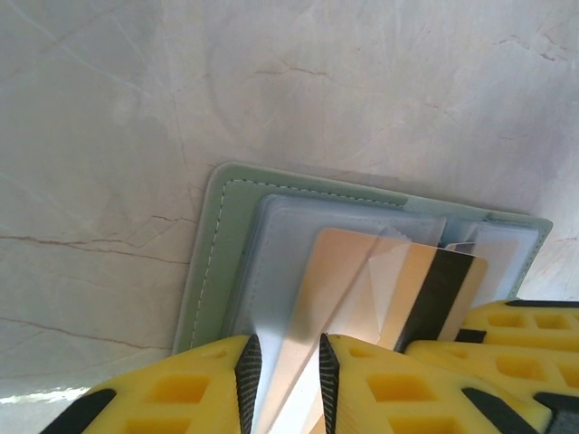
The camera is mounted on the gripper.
viewer distance to the spot at 283,250 - 0.088m
farthest of the spot at 348,184 and the spot at 208,371 - the spot at 348,184
depth reading for the spot at 223,251 - 0.083m
closest to lens, the spot at 455,116 or the spot at 220,45 - the spot at 220,45
the spot at 66,324 depth (from camera) - 0.075m
